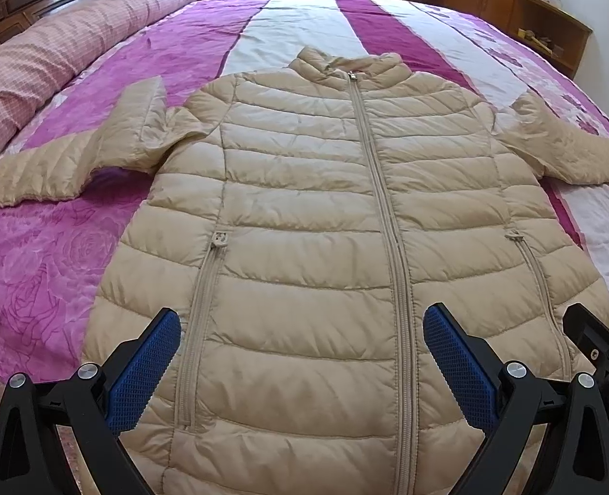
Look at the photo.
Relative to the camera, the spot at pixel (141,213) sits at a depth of 9 in.
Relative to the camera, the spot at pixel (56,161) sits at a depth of 11 in.
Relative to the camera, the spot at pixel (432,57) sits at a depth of 19 in.
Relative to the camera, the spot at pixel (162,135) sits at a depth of 11 in.
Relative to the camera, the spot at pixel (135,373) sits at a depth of 3 in.
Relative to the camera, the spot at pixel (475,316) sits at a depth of 7 in.
